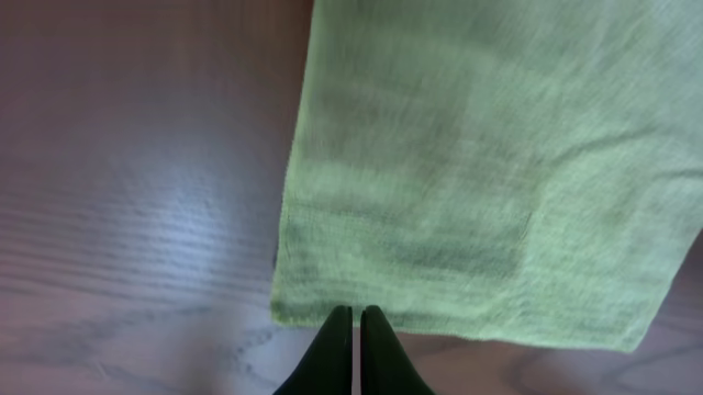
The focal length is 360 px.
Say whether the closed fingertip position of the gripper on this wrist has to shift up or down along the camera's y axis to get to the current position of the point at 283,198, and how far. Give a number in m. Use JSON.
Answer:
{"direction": "up", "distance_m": 0.034}

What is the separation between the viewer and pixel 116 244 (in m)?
0.188

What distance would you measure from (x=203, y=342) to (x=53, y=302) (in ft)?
0.269

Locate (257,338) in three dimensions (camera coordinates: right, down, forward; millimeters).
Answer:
(-60, 87, 222)

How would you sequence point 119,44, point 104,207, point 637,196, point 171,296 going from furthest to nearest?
point 637,196 > point 171,296 > point 104,207 > point 119,44

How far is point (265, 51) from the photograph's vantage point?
172 millimetres

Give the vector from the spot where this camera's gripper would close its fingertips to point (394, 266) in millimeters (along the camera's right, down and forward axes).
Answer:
(26, 9, 128)

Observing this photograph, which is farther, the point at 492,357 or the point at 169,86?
the point at 492,357

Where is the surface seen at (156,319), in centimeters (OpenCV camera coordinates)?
(-11.5, 7.1, 20.5)

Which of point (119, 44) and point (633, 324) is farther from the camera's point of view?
point (633, 324)

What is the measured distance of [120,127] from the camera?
0.559 ft

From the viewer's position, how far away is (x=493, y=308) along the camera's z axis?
0.819 feet

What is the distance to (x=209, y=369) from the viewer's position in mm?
223

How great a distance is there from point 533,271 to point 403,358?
0.216 meters

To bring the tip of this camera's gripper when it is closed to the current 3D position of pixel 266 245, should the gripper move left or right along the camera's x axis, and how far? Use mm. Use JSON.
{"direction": "left", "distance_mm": 49}

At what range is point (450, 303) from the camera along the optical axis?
24.1cm

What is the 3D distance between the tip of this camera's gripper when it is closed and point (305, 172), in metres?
0.113

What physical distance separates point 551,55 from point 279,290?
0.682ft

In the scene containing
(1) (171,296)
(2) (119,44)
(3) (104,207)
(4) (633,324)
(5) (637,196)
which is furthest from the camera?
(4) (633,324)

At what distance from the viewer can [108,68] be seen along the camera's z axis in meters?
0.162

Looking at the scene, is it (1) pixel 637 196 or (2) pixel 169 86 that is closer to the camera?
(2) pixel 169 86

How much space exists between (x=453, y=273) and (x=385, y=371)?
184 mm

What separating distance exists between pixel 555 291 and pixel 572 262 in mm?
24

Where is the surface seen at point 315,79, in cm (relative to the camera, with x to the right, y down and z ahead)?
(-1.9, -6.0, 18.0)

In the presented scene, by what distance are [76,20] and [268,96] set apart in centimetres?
8.6

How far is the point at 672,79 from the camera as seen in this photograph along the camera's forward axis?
0.219 m

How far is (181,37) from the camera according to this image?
0.537 ft
